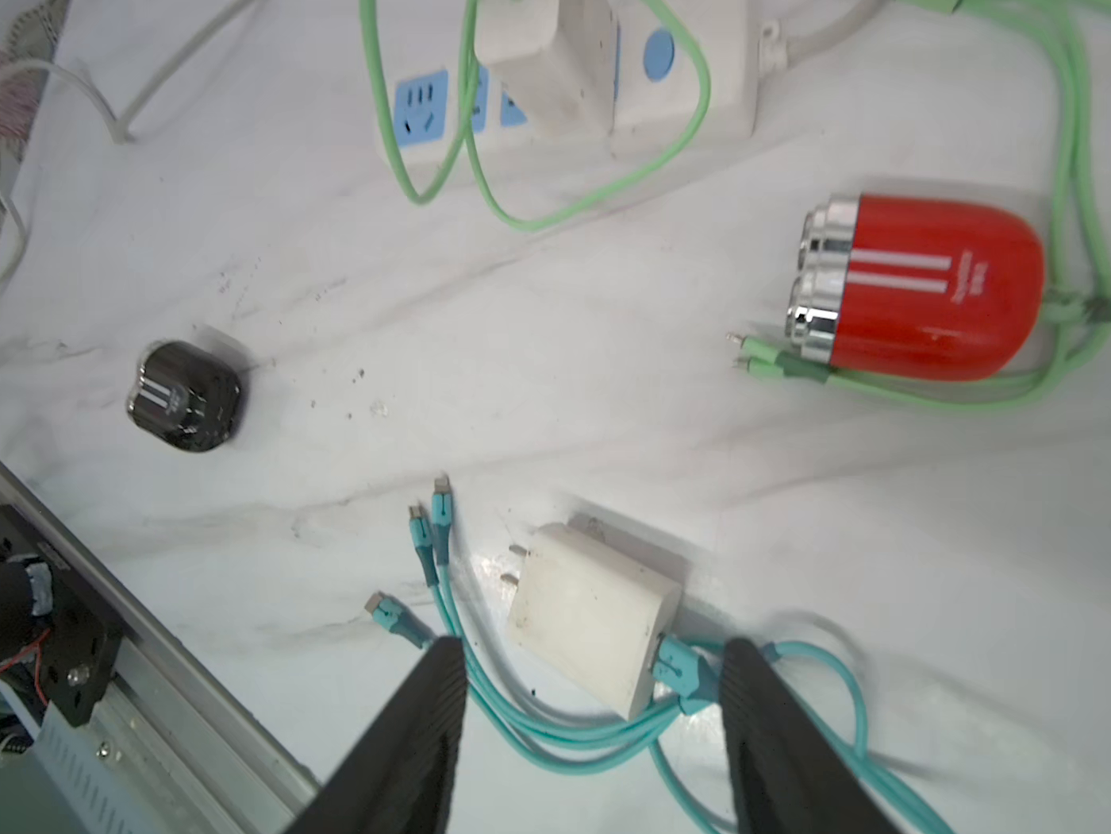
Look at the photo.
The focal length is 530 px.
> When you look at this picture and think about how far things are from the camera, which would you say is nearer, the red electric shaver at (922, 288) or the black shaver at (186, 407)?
Closer: the red electric shaver
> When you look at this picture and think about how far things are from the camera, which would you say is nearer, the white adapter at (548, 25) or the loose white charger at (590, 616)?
Closer: the white adapter
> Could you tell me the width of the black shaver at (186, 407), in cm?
Best guess: 7.4 cm.
